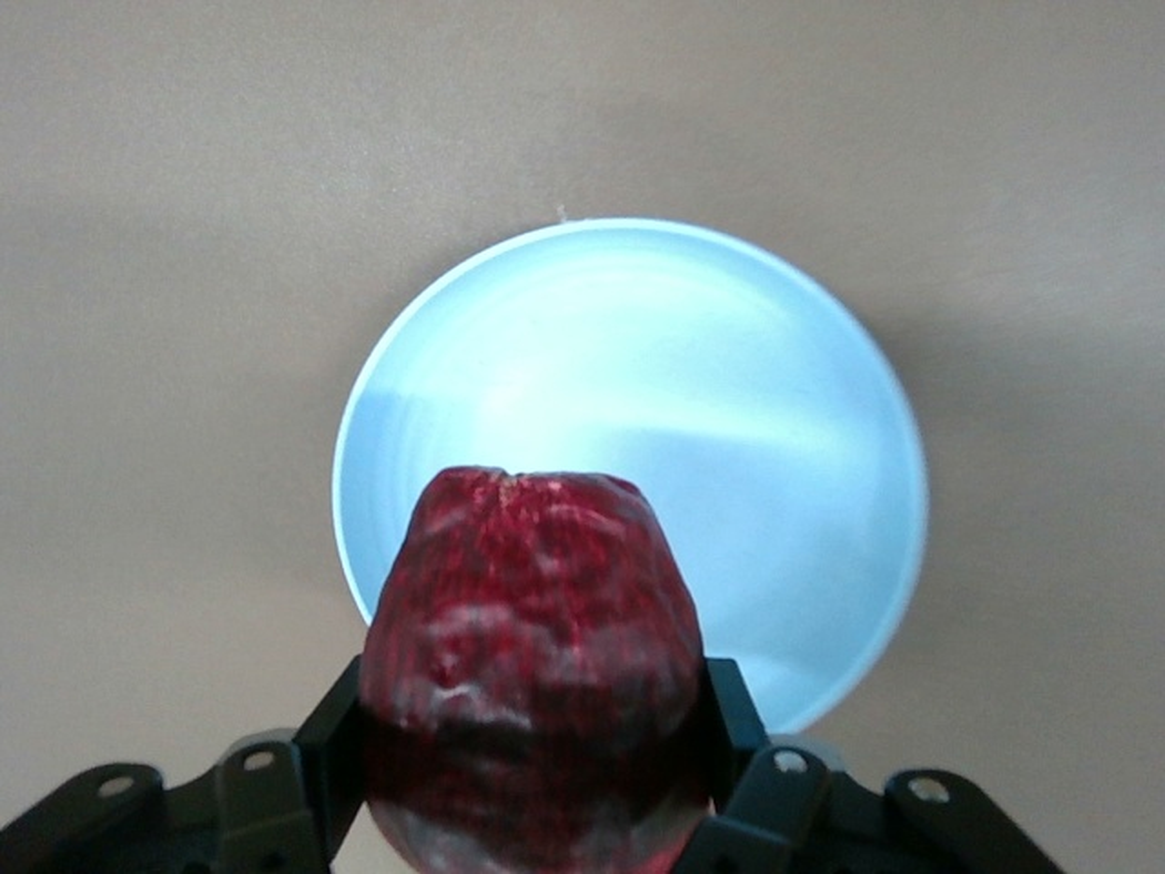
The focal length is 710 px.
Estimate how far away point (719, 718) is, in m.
0.129
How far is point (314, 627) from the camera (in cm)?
28.4
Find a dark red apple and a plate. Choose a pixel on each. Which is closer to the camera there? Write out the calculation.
Dark red apple: at (536, 647), depth ~ 11.5 cm
Plate: at (652, 354), depth ~ 24.1 cm
Compare the depths: 11.5 < 24.1
Closer to the camera: dark red apple
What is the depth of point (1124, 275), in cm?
23.0
